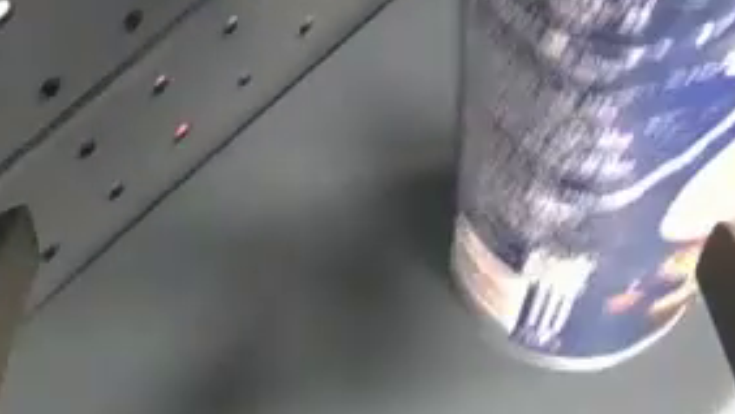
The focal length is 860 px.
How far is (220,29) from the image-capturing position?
22.6 cm

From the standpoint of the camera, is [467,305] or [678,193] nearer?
[678,193]

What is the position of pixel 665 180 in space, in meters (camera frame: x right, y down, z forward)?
(0.052, -0.004, 0.155)

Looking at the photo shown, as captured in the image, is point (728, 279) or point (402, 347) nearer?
point (728, 279)

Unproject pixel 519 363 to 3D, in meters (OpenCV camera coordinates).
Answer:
(0.040, 0.041, 0.223)

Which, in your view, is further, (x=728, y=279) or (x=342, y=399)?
(x=342, y=399)

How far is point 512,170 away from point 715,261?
51 millimetres

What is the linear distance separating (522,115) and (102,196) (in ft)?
0.399

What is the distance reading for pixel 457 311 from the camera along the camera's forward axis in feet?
0.755

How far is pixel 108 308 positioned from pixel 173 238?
0.027 metres

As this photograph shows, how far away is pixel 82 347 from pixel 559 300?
0.126m

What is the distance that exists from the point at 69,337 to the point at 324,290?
0.072 metres

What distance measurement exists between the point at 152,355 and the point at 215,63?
0.263 ft

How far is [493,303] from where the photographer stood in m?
0.212

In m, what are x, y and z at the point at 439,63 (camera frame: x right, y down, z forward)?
(0.022, -0.043, 0.269)

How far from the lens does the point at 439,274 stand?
235 mm

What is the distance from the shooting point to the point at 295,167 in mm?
252

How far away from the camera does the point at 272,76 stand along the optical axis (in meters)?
0.257

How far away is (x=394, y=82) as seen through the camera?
26.7 centimetres

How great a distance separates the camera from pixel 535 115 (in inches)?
6.03

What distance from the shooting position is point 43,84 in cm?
19.3
